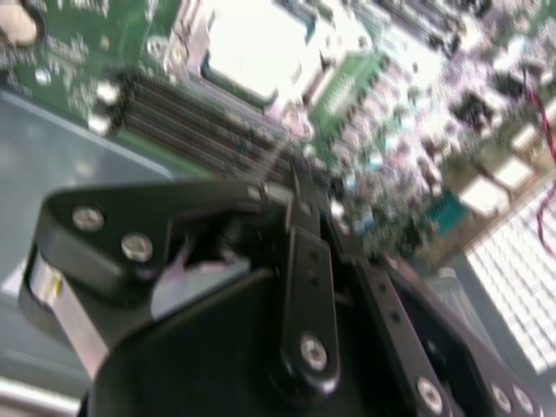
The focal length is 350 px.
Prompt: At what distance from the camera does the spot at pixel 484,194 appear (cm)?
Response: 19.2 centimeters

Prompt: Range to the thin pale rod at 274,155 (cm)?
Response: 21.3 centimeters

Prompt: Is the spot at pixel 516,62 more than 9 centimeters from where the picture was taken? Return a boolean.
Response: true

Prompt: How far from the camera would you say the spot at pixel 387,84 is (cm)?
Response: 18.2 centimeters

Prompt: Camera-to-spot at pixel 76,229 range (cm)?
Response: 6.8 centimeters

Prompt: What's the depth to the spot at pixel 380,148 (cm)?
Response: 21.0 centimeters

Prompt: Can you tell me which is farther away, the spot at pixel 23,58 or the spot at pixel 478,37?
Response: the spot at pixel 23,58

